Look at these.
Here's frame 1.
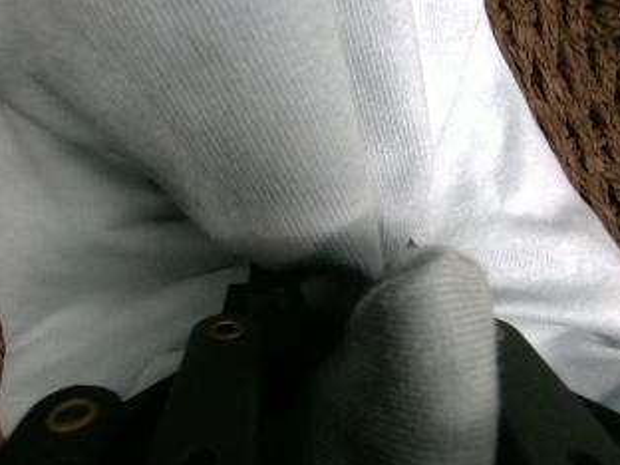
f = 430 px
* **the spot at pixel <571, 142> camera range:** 15.6 centimeters
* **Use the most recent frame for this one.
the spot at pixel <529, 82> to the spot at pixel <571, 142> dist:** 2.7 centimeters
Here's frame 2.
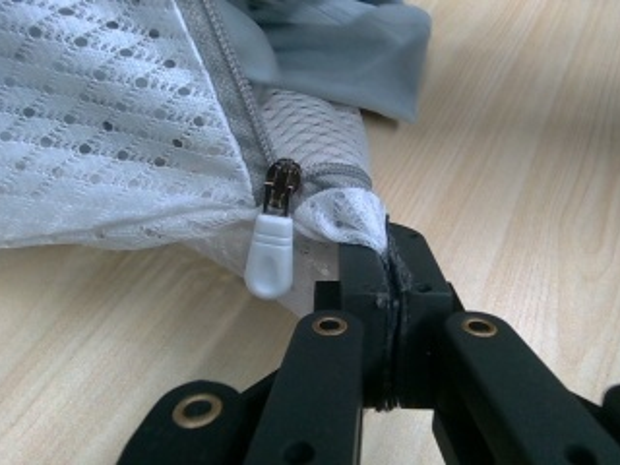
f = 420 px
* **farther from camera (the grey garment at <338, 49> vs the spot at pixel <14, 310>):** the grey garment at <338, 49>
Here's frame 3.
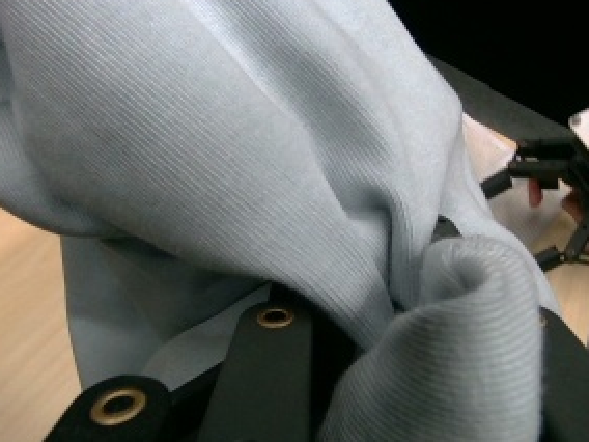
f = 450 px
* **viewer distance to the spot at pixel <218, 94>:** 7.9 centimeters
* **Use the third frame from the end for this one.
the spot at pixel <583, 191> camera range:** 15.8 centimeters
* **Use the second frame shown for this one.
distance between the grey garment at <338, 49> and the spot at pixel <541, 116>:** 10.7 centimeters
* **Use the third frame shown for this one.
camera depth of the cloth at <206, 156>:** 7.8 centimeters
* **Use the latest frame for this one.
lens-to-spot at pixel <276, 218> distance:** 8.2 centimeters
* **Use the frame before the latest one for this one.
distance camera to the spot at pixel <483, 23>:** 23.7 centimeters
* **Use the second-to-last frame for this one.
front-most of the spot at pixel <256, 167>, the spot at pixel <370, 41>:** the spot at pixel <256, 167>
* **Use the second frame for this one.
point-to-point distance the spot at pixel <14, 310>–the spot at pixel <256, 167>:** 9.4 centimeters
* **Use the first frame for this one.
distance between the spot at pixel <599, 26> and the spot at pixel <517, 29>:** 3.5 centimeters
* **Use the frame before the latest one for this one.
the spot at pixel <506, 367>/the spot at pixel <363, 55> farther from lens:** the spot at pixel <363, 55>
